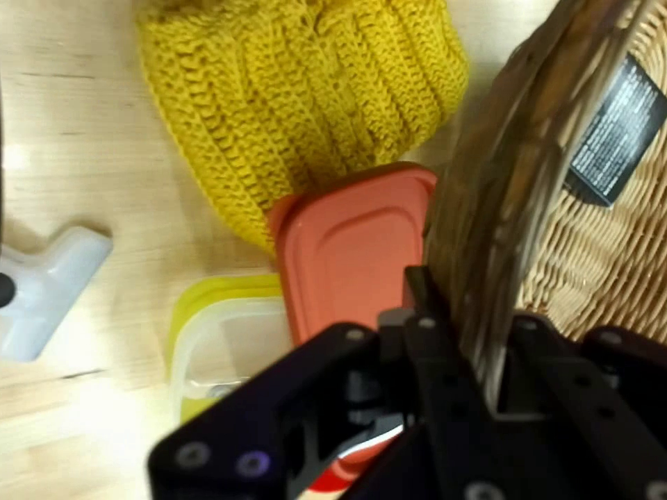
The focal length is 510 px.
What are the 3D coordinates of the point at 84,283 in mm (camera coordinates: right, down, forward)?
(-147, 20, 310)

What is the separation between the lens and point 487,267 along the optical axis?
0.120 m

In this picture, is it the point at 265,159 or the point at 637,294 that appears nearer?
the point at 637,294

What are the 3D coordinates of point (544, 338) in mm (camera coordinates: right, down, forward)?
(50, 21, 119)

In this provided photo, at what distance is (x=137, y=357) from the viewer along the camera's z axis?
357 millimetres

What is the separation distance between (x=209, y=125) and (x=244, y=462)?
0.751 ft

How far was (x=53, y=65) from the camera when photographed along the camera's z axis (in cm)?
27.4

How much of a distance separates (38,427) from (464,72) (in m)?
0.378

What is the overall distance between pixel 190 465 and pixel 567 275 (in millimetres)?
224

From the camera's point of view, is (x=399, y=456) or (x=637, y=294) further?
(x=637, y=294)

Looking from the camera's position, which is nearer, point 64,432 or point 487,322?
point 487,322

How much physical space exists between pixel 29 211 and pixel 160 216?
0.228 ft

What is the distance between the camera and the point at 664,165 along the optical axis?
24.8 centimetres

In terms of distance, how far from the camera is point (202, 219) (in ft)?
1.117

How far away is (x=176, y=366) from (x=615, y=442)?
28.4cm

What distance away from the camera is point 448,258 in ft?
0.463

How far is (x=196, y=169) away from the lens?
0.303m

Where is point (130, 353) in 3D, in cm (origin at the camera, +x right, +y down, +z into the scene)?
(-13.7, 7.1, 35.3)

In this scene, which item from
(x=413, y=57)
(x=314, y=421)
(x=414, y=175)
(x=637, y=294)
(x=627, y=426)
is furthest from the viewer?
(x=413, y=57)

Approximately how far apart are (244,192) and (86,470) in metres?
0.237

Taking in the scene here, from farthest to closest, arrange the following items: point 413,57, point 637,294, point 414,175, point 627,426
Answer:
point 413,57
point 414,175
point 637,294
point 627,426

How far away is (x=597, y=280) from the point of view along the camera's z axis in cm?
26.1

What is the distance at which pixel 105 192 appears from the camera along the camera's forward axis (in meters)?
0.308
